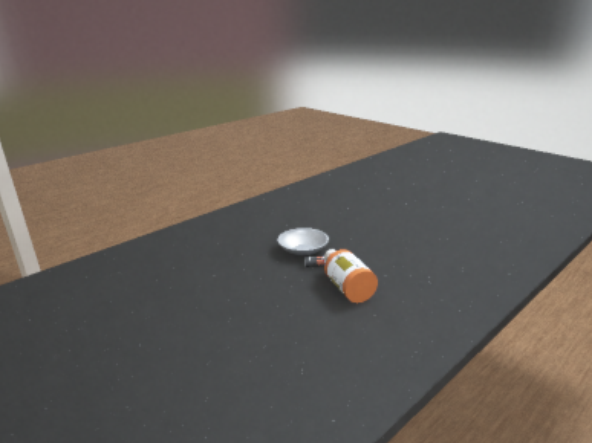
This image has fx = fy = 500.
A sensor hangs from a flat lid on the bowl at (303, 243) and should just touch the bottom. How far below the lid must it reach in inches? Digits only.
1
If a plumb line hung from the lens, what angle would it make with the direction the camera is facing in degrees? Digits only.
66
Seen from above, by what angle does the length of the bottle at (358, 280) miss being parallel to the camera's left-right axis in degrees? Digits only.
68
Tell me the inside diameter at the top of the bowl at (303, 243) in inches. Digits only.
4
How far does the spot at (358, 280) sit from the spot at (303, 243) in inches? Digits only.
11
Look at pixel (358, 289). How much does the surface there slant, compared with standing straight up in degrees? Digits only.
0
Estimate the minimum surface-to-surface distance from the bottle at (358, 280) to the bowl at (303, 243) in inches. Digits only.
2
